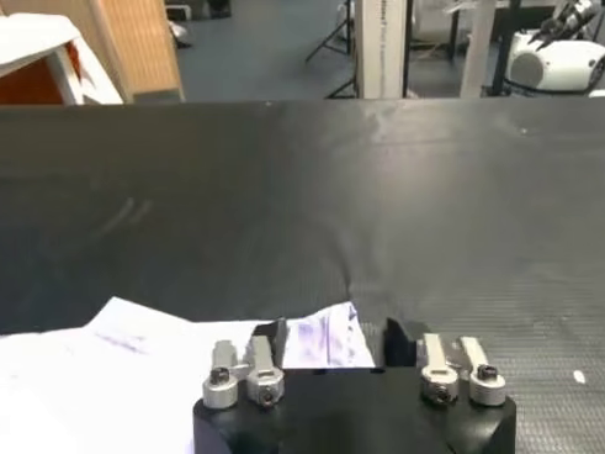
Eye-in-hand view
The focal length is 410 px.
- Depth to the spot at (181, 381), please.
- Approximately 241 mm
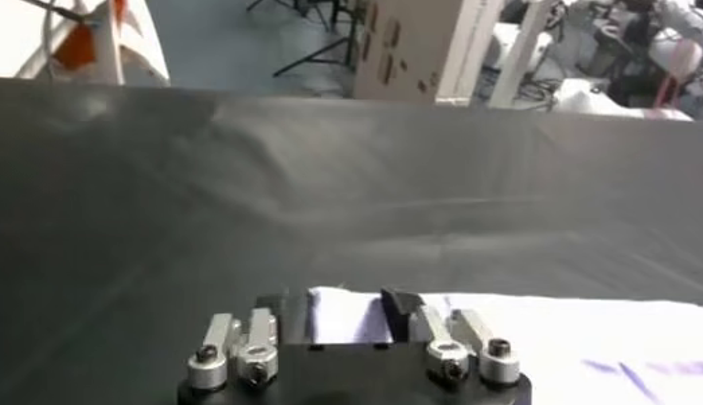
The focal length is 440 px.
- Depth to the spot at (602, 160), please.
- Approximately 414 mm
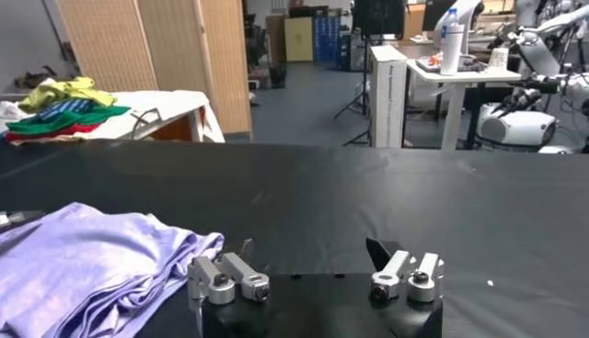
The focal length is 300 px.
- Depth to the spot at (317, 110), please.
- Approximately 3776 mm
